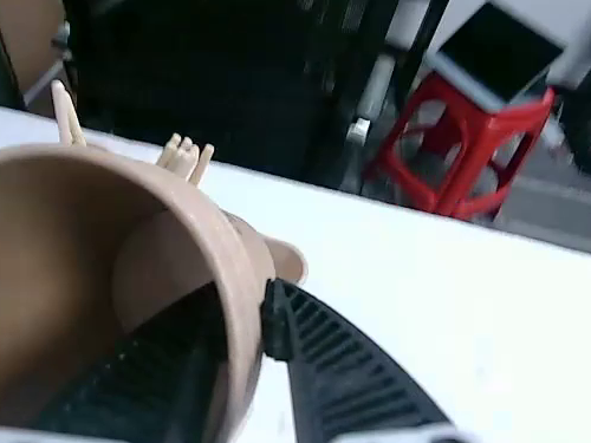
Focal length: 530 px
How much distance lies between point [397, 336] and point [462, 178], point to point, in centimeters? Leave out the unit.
116
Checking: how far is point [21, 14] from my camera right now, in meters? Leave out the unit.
1.21
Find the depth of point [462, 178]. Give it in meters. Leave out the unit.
1.50
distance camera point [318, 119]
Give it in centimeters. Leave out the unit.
82
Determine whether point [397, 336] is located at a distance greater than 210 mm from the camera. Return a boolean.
true
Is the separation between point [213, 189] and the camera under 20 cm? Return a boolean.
false
